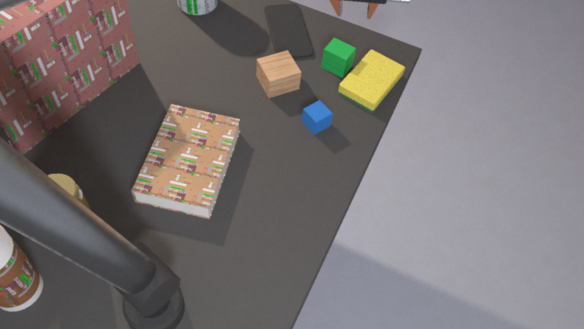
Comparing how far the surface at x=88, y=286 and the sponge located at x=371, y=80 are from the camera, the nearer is the surface at x=88, y=286.
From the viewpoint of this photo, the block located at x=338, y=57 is 0.965 meters away.
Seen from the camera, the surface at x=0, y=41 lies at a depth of 0.710 meters.
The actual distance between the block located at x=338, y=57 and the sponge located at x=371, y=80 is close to 0.072 meters.
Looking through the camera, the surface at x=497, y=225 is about 1.755 meters away.
